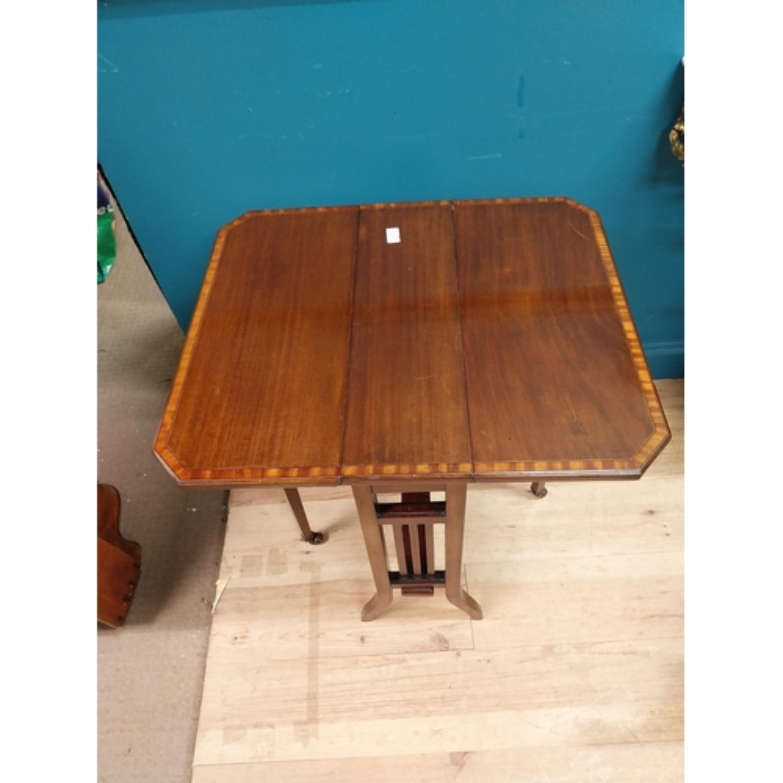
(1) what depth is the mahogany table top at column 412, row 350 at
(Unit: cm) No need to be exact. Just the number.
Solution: 155
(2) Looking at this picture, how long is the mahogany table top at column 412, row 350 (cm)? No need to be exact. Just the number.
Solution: 79
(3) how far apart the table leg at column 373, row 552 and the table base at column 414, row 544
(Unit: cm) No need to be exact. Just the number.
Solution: 8
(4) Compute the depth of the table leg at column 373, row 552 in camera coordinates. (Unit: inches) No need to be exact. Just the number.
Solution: 68
